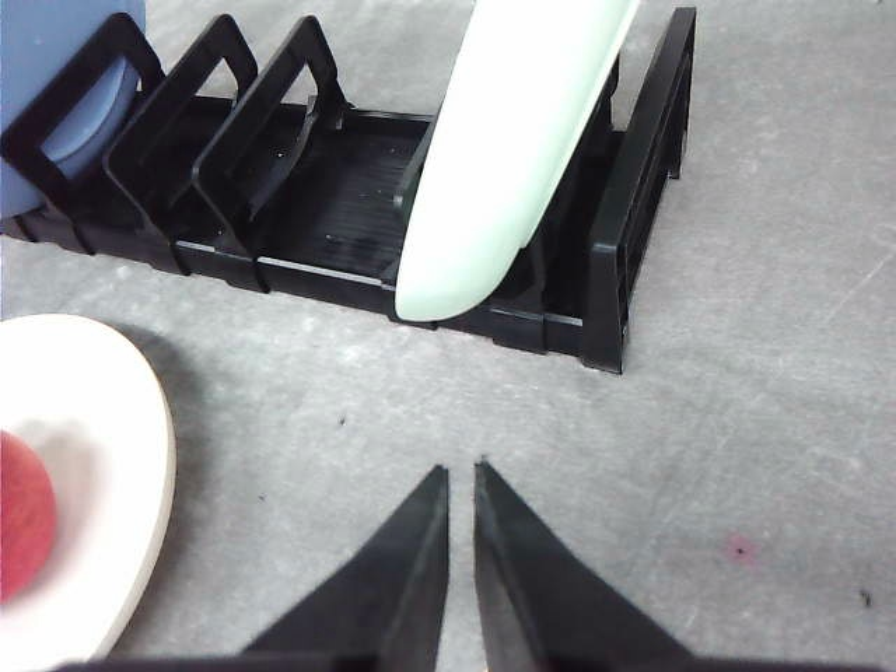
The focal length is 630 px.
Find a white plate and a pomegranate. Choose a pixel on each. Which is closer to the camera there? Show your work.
White plate: pixel (119, 464), depth ≈ 27.8 cm
Pomegranate: pixel (21, 532), depth ≈ 23.9 cm
Compare the depths: 23.9 < 27.8
Closer: pomegranate
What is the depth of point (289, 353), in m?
0.297
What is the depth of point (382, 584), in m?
0.081
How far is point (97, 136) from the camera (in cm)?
36.5
